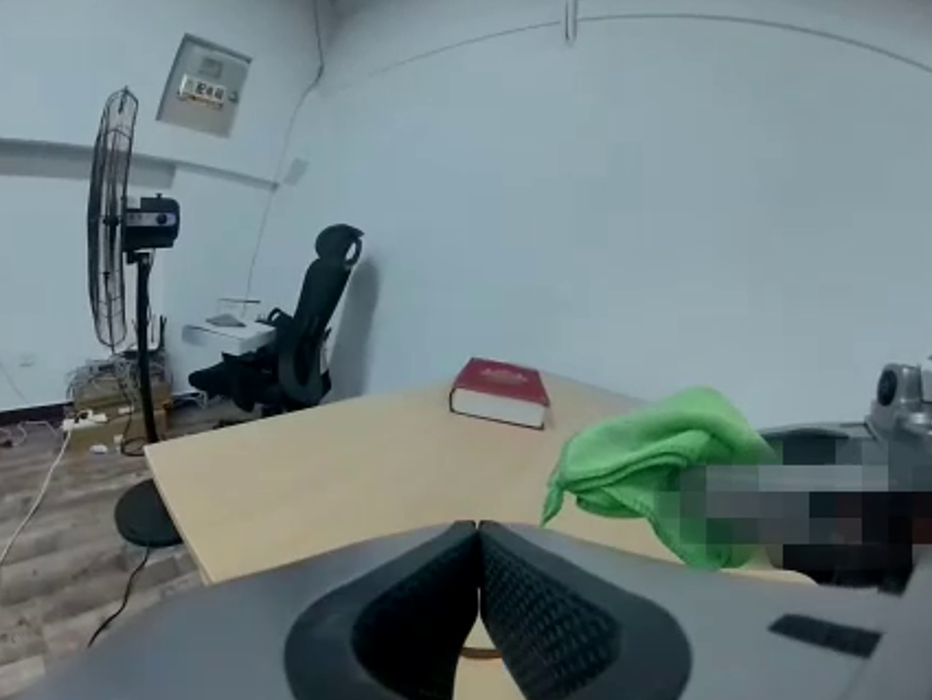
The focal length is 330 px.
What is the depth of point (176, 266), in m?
1.535
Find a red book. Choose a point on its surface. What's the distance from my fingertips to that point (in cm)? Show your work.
Where the fingertips would meet: at (497, 507), depth ~ 11.0 cm
Red book: at (490, 389), depth ~ 60.0 cm
Forward = object depth - fingertip depth = 60.0 - 11.0 = 49.0 cm
Right of the fingertips ~ 2.0 cm
Down from the fingertips ~ 0.9 cm
Straight-line distance = sqrt(forward**2 + right**2 + down**2) = sqrt(49.0**2 + 2.0**2 + 0.9**2) = 49.0 cm
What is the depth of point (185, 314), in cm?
163.9
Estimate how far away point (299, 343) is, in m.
1.304
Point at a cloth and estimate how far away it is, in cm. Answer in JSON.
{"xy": [621, 468], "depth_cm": 14.1}
